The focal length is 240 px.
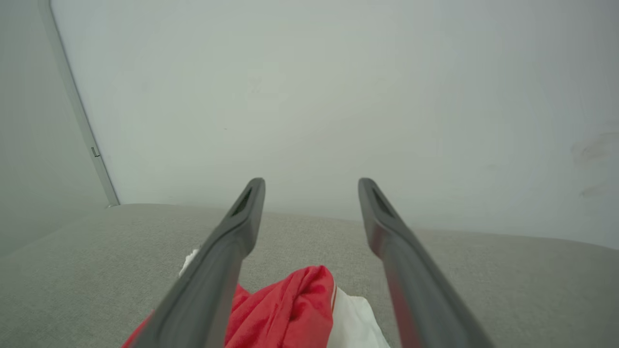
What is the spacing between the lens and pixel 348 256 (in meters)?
0.346

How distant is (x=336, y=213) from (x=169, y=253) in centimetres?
40.4

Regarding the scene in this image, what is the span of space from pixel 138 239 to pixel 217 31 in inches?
19.62

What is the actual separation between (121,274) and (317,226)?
0.315 meters

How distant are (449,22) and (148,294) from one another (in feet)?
2.208

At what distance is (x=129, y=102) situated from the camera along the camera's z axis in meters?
0.715

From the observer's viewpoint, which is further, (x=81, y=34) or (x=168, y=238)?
(x=81, y=34)

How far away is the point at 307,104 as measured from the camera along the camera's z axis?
1.867ft

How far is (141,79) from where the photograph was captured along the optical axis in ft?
2.211

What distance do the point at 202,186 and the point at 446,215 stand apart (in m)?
0.697

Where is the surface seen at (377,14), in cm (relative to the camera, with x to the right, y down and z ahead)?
(14.3, -32.0, 47.1)

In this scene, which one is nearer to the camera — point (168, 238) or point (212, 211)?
point (168, 238)

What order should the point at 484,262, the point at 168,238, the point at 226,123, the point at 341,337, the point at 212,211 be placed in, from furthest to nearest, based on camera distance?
1. the point at 226,123
2. the point at 212,211
3. the point at 168,238
4. the point at 484,262
5. the point at 341,337

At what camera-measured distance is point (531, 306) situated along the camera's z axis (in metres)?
0.249

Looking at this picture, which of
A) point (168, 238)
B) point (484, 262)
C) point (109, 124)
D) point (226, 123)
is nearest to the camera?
point (484, 262)

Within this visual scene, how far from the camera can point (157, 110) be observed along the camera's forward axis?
2.283ft

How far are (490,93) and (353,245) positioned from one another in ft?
1.358

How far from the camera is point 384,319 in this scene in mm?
247

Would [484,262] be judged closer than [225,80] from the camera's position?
Yes

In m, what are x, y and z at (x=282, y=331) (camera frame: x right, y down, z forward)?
(-0.019, 0.119, 0.172)

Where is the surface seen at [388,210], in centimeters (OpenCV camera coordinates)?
(2.9, 1.4, 8.6)

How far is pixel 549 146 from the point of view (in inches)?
18.17

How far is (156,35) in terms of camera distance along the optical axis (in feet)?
2.017
